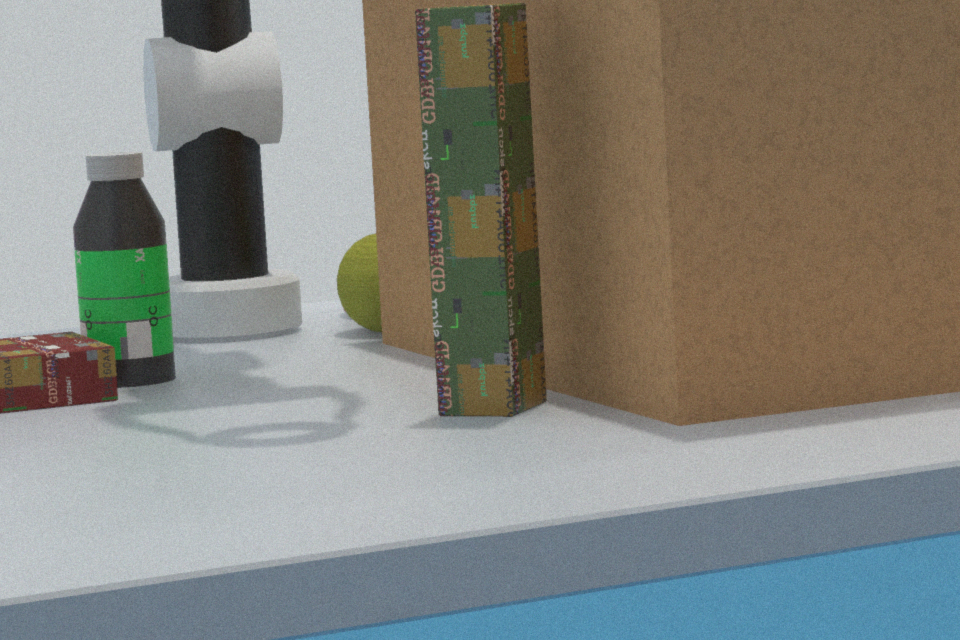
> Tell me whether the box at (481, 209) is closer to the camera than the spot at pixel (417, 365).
yes
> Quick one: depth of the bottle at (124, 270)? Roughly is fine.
144 cm
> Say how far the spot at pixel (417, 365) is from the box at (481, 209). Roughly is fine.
22 cm
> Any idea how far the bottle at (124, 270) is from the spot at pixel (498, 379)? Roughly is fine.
26 cm
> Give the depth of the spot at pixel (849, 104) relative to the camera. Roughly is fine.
123 cm
